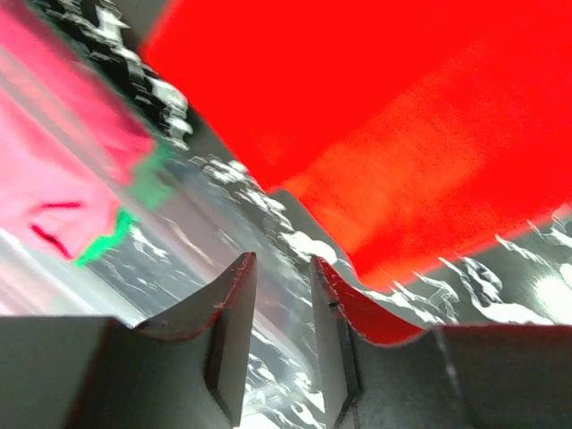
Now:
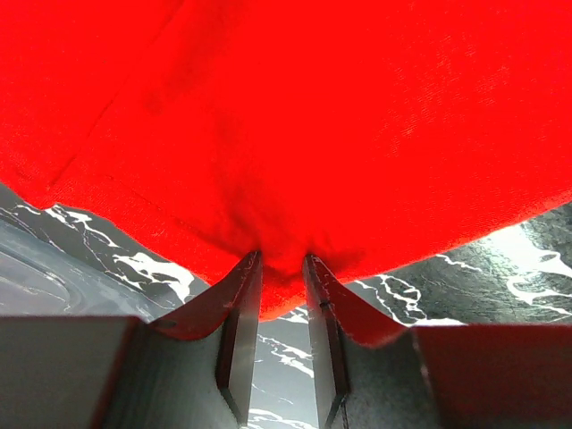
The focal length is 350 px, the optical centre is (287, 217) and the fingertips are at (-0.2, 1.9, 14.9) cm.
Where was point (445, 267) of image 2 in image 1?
[513, 253]
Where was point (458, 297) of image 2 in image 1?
[524, 283]
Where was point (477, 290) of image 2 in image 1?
[539, 279]
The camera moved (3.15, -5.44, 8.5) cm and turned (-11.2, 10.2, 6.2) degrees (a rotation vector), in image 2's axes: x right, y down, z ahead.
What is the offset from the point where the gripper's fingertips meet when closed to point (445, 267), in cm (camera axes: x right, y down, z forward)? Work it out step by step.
Same point in image 1: (513, 253)
Lens distortion: small
Corrected for the turn = (513, 253) rotated by (11.2, -10.2, -6.2) degrees = (433, 165)
Parallax in y = 165 - 267 = -102 px
Pixels from centre = 165 - 217 = -52 px
Depth = (focal length × move down - pixels from centre × move ahead) / parallax = (350 × (-5.44) - (-52) × 8.5) / (-102) = (-1904 - (-442)) / (-102) = -1462 / (-102) = 14.3 cm
Right of the camera = (x - centre x) × depth / focal length = (445 - 287) × 14.3 / 350 = 6.5 cm
Down from the camera = (y - centre y) × depth / focal length = (267 - 217) × 14.3 / 350 = 2.0 cm
From the fingertips = (right, down, depth) - fingertips = (6.5, 2.0, 14.3) - (-0.2, 1.9, 14.9) = (6.7, 0.1, -0.6) cm
Would the fingertips close on that exact spot? no
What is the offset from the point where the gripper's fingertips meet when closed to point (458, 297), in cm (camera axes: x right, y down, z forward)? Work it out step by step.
Same point in image 1: (524, 283)
Lens distortion: small
Corrected for the turn = (524, 283) rotated by (11.2, -10.2, -6.2) degrees = (442, 191)
Parallax in y = 191 - 297 = -106 px
Pixels from centre = 191 - 217 = -26 px
Depth = (focal length × move down - pixels from centre × move ahead) / parallax = (350 × (-5.44) - (-26) × 8.5) / (-106) = (-1904 - (-221)) / (-106) = -1683 / (-106) = 15.9 cm
Right of the camera = (x - centre x) × depth / focal length = (458 - 287) × 15.9 / 350 = 7.8 cm
Down from the camera = (y - centre y) × depth / focal length = (297 - 217) × 15.9 / 350 = 3.6 cm
From the fingertips = (right, down, depth) - fingertips = (7.8, 3.6, 15.9) - (-0.2, 1.9, 14.9) = (8.0, 1.7, 1.0) cm
Would the fingertips close on that exact spot? no
